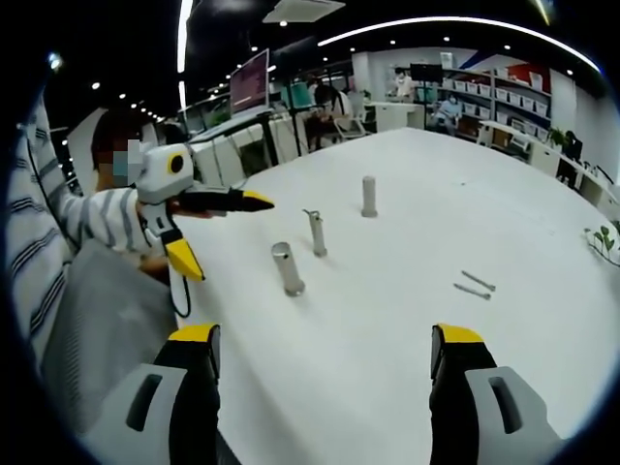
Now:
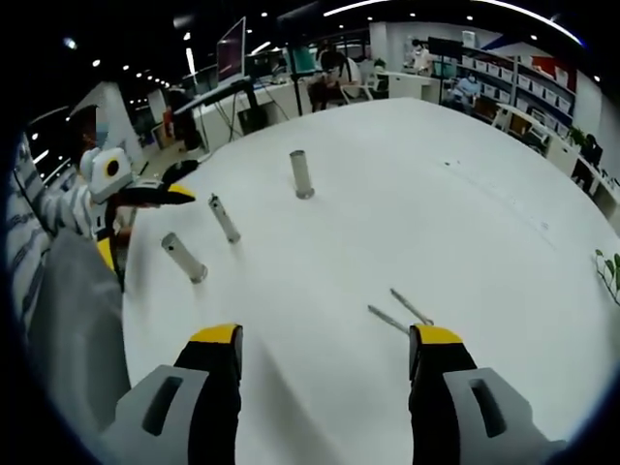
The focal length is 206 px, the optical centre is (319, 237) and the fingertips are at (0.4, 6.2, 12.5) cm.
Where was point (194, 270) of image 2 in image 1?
[295, 282]
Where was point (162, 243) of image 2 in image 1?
[271, 252]
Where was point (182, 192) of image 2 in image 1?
[259, 198]
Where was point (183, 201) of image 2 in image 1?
[258, 209]
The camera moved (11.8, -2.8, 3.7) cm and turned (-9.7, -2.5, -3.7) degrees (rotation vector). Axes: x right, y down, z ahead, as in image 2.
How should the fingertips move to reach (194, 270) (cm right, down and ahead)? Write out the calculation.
Same point in image 1: (295, 282)
Lens distortion: too large to triangulate
Depth by eye ≈ 19.4 cm
Right of the camera ≈ -13.7 cm
Down from the camera ≈ 3.7 cm
Offset = (right, down, depth) - fingertips = (-13.7, 3.7, 19.4) - (0.4, 6.2, 12.5) = (-14.1, -2.5, 6.9) cm
Would closing now pinch that exact spot? no
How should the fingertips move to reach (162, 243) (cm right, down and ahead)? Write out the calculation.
Same point in image 1: (271, 252)
Lens distortion: too large to triangulate
Depth by eye ≈ 15.8 cm
Right of the camera ≈ -15.3 cm
Down from the camera ≈ 0.6 cm
Offset = (right, down, depth) - fingertips = (-15.3, 0.6, 15.8) - (0.4, 6.2, 12.5) = (-15.7, -5.6, 3.3) cm
Would closing now pinch that exact spot? no
